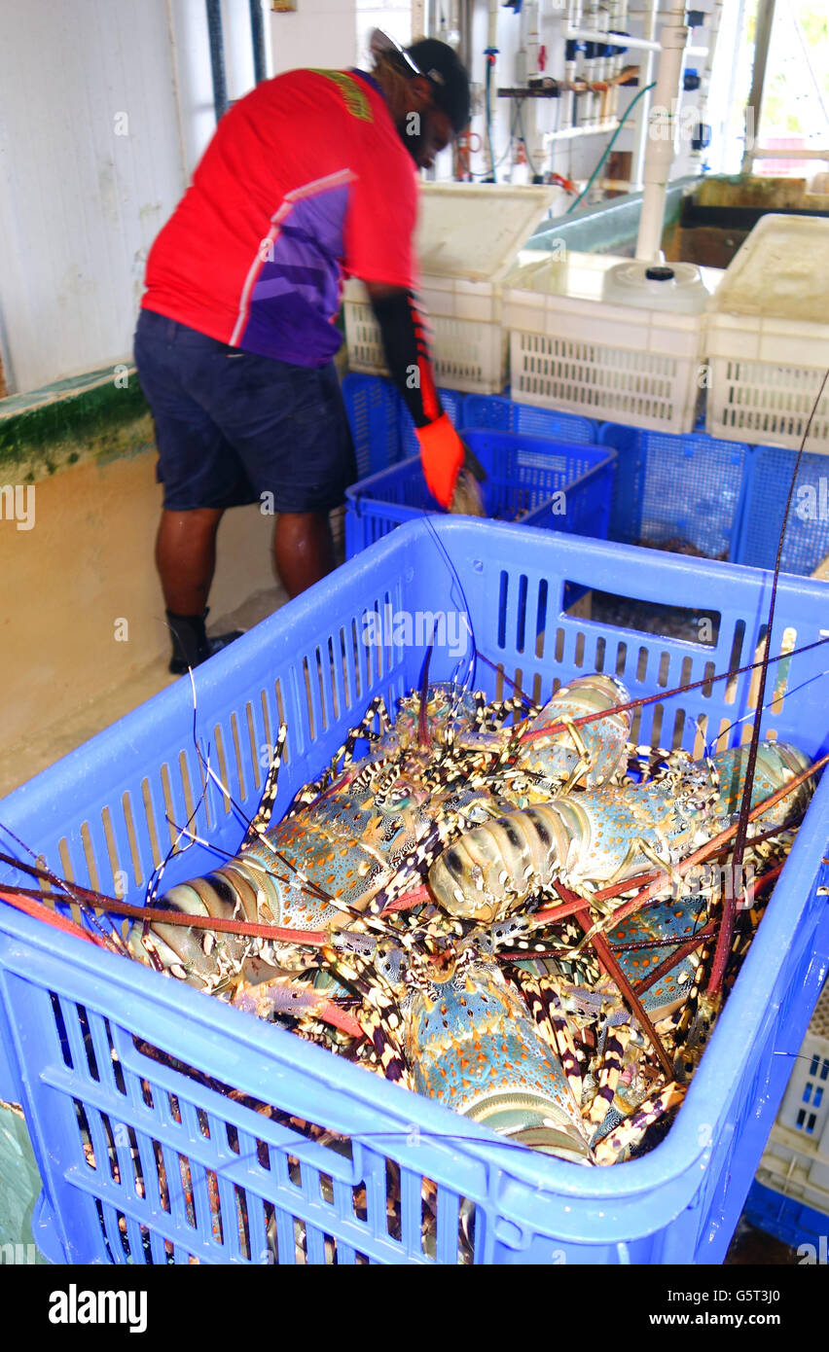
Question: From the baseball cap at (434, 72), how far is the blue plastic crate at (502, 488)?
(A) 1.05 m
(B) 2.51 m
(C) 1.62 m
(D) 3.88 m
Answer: A

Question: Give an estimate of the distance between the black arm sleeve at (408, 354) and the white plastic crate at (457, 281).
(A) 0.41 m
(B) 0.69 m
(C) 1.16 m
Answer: B

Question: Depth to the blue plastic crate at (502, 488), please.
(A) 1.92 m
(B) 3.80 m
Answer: B

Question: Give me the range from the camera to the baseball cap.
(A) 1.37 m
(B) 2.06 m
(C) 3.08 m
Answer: C

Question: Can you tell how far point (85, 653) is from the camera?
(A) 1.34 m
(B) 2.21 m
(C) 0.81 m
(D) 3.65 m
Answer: D

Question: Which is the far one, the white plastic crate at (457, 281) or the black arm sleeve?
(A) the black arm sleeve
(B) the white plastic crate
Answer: B

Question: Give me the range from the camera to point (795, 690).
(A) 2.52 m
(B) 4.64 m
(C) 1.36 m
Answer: A

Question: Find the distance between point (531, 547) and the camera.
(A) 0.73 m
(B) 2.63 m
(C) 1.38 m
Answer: B

